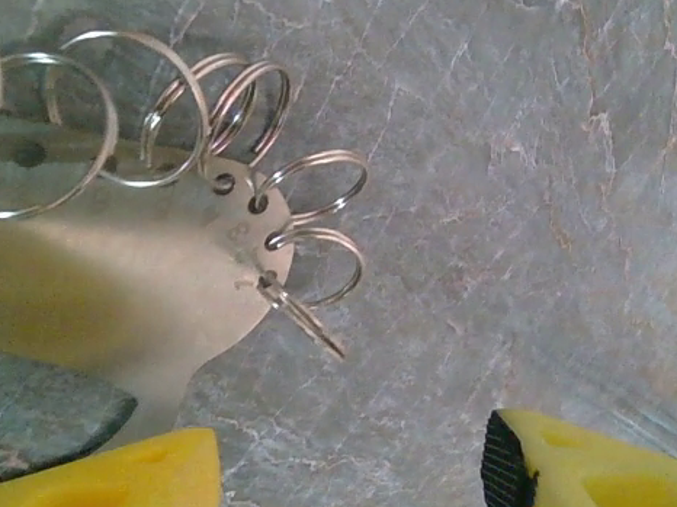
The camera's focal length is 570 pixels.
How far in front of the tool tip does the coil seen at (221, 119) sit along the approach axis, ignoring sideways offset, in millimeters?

26

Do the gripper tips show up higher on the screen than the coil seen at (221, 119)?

no

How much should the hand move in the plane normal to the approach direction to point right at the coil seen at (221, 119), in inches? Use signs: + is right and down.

[-0.9, -1.8]

